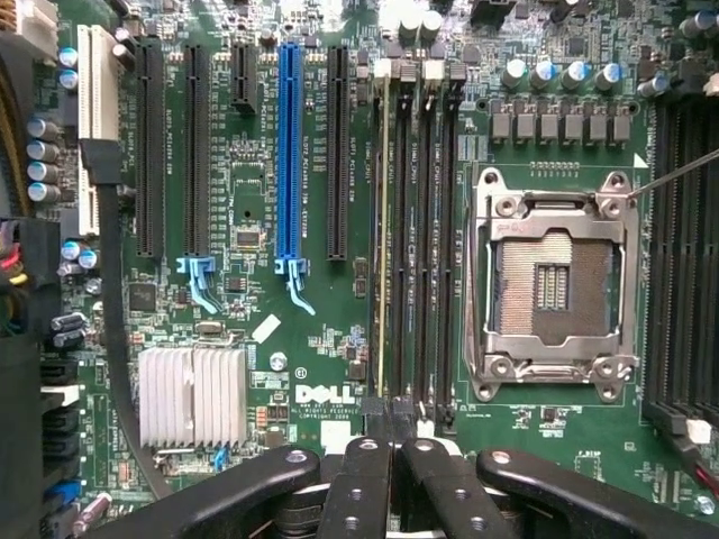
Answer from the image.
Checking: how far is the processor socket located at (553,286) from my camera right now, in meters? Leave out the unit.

0.19

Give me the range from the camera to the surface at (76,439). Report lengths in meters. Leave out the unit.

0.20

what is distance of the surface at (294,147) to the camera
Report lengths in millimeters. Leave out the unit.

184

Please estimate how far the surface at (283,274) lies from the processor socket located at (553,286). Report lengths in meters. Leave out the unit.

0.12

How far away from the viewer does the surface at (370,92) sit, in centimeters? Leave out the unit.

19

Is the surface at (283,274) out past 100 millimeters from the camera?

Yes

